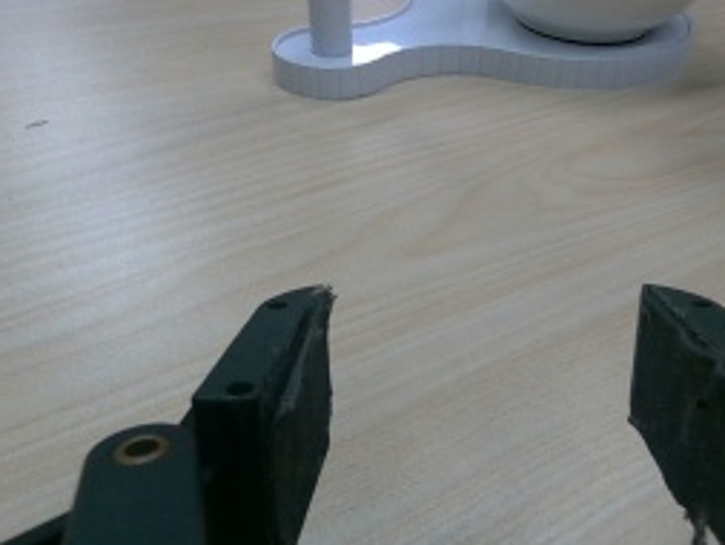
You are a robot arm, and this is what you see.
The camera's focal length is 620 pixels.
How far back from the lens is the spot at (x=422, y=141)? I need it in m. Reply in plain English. Somewhere near 0.27 metres.
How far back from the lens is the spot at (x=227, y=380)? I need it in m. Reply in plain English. Somewhere near 0.07 metres.
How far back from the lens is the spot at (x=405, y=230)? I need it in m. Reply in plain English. Somewhere near 0.22 metres.
